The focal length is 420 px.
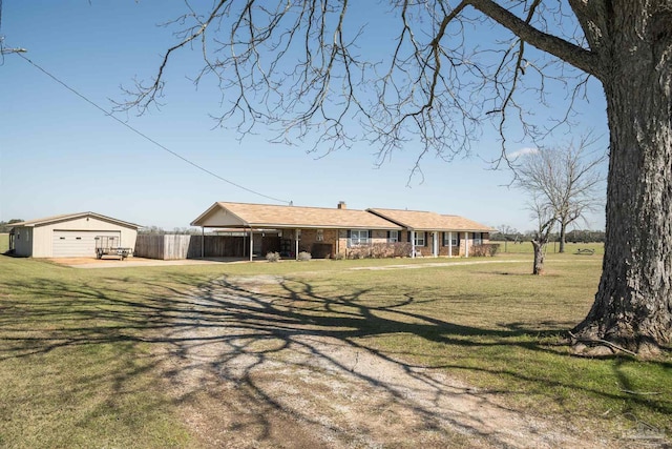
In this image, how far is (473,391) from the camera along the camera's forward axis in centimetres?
467

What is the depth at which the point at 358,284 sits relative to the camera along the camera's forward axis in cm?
1562

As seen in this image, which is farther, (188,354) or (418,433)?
(188,354)

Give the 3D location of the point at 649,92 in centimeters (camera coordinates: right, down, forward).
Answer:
(400, -169, 540)

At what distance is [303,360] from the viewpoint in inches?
230

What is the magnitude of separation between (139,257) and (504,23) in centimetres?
3283

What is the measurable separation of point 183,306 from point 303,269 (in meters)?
12.3

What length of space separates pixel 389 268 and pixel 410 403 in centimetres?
1965

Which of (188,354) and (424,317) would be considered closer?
(188,354)

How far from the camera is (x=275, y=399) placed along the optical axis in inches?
173

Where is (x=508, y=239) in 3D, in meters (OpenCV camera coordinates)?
(31.49, 2.68, 77.19)

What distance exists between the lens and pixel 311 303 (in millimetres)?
11078

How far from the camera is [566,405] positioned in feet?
13.9

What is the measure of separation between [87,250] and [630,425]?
3483cm

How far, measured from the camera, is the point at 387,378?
513 cm

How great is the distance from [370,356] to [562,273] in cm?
1805

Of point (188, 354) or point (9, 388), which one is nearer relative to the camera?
point (9, 388)

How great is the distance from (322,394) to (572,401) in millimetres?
2572

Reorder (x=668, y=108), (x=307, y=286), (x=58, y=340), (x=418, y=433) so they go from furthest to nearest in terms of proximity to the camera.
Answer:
(x=307, y=286)
(x=58, y=340)
(x=668, y=108)
(x=418, y=433)

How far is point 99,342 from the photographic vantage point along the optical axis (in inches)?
258

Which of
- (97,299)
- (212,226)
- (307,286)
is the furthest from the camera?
(212,226)

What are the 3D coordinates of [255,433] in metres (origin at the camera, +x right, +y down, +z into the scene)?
(-0.68, 1.78, 3.60)

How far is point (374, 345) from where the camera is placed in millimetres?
6672
